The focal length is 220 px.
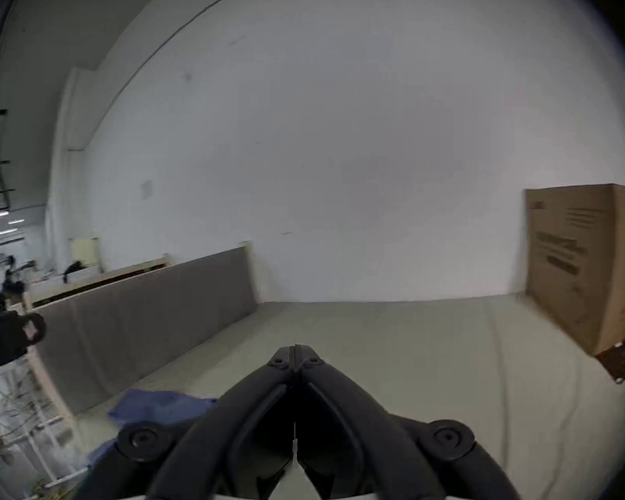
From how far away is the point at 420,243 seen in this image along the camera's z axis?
960mm

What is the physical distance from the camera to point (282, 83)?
103.1 cm

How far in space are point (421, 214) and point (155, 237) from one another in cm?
211.2

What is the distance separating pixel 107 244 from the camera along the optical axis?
7.542 feet

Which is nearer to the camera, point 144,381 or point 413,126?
point 144,381

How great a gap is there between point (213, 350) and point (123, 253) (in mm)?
2385

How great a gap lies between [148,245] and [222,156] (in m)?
1.303

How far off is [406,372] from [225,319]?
845 millimetres

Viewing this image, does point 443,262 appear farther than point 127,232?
No

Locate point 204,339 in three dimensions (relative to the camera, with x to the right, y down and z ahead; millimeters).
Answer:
(-481, 400, 851)

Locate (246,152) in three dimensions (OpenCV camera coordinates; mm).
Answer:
(-382, -587, 1196)

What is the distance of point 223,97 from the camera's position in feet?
3.885

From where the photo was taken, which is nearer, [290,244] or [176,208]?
[290,244]

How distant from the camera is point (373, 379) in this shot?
523mm

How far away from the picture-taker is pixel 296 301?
1.248 meters

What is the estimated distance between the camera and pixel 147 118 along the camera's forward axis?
1541 mm

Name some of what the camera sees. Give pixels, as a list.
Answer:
- cardboard box [584,262]

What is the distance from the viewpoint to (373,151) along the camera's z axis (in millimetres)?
959
